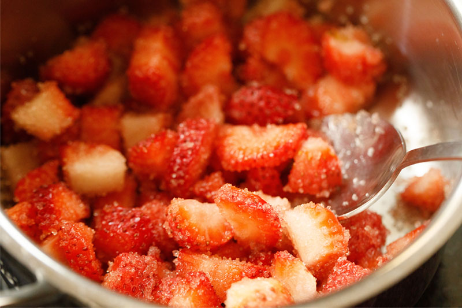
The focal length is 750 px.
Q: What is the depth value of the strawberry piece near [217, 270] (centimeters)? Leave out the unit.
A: 24.4
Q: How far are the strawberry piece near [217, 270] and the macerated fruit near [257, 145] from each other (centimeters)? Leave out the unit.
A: 5.5
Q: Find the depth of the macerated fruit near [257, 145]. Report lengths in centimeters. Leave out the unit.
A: 27.7
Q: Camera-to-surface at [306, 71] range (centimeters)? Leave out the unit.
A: 32.1
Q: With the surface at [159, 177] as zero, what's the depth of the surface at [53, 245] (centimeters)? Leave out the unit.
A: -3.7
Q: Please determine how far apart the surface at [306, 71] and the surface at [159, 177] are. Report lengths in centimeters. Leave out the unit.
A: 8.2
